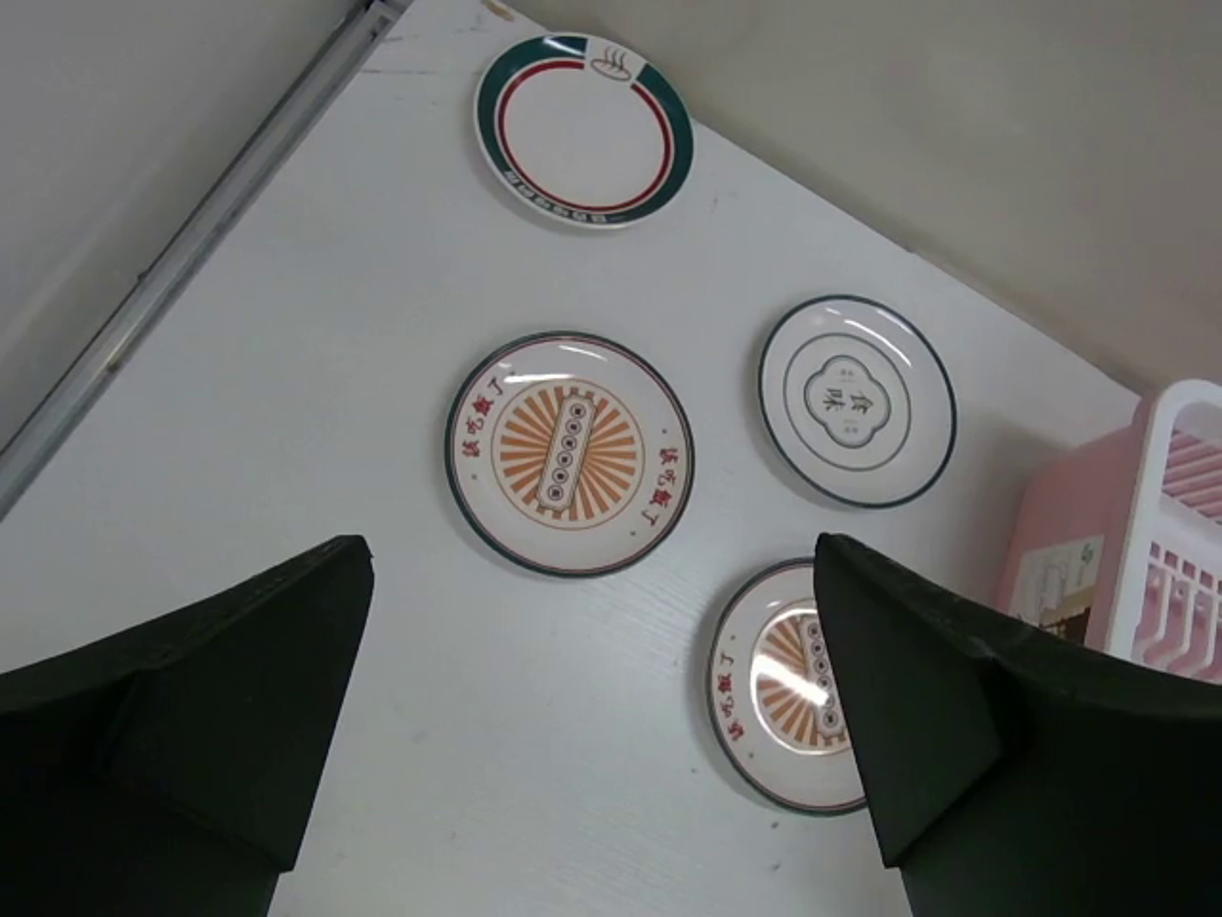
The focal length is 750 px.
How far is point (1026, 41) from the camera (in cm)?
48.1
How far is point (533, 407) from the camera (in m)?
0.537
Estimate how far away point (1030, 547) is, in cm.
58.2
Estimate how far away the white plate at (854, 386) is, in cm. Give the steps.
Actual size ≈ 17.8 cm
Edges: (796, 310), (918, 493)
Size in the image = √((918 − 796)² + (493 − 310)²) = 220 px
Distance = focal length × actual size ÷ size in the image = 750 × 17.8 ÷ 220 = 60.7 cm
